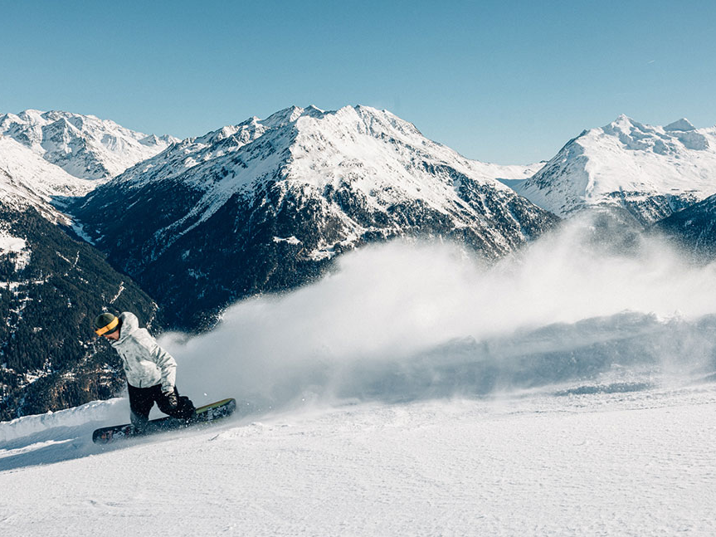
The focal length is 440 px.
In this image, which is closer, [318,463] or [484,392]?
[318,463]

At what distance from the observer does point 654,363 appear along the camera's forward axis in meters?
14.6

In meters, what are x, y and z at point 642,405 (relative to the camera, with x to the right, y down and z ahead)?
(7.55, 3.65, 11.76)

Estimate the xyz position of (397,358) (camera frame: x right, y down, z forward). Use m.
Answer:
(1.57, 3.62, 17.40)

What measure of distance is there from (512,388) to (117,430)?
12.4 m

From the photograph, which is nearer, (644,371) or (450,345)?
(644,371)

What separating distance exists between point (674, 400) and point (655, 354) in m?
3.92

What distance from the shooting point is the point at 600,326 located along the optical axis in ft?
56.3

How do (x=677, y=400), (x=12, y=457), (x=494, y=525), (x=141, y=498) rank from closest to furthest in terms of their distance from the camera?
(x=494, y=525) < (x=141, y=498) < (x=677, y=400) < (x=12, y=457)

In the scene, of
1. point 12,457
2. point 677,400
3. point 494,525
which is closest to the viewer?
point 494,525

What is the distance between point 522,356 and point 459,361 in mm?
2281

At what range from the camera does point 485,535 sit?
5.05m

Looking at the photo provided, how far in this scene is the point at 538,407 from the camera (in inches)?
499

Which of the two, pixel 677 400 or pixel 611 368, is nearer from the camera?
pixel 677 400

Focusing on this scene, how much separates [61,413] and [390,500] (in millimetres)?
17927

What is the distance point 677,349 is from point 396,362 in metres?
9.71

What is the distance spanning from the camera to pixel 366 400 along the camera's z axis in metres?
14.7

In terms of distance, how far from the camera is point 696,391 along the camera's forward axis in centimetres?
1233

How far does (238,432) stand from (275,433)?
906mm

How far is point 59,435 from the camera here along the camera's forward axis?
15.4 meters

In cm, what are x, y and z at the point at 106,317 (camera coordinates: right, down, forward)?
(-583, 115, 998)

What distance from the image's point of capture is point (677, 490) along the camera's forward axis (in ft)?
18.5

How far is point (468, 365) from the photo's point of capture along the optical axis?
1630 centimetres
